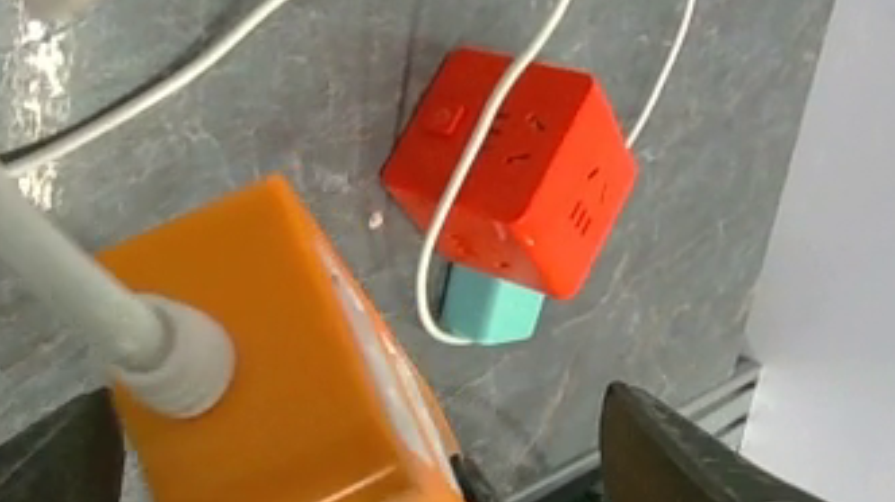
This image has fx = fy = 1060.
Would moving the gripper right in the camera's view bring it closer to the teal plug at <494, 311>? Return JSON.
=> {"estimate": "yes"}
If the image is turned a quarter turn clockwise, does the teal plug end up higher or lower than the orange block at <314, 487>? Return JSON.
=> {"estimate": "lower"}
On a slide of this picture viewed from its reverse side, which way from the orange block at <314, 487> is the red cube socket, right or left? Return JSON.
=> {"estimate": "left"}
To drag a selection box from the center of the orange block at <314, 487> to the center of the red cube socket in top-origin pixel coordinates, would the y displacement be positive or negative? Return JSON.
=> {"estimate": "negative"}
